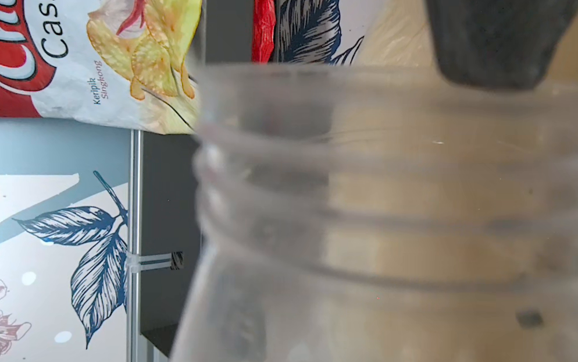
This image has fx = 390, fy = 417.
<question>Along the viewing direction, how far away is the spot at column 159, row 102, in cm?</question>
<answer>37.6</answer>
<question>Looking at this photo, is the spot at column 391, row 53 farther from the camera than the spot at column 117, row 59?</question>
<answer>No.</answer>
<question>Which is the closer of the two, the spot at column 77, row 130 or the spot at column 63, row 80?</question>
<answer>spot at column 63, row 80</answer>
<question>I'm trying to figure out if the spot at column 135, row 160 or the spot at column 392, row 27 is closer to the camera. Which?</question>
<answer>spot at column 392, row 27</answer>
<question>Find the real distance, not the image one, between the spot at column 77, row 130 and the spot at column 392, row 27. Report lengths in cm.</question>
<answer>35.3</answer>
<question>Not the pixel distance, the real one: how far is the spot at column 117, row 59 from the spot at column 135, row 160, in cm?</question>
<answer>9.1</answer>
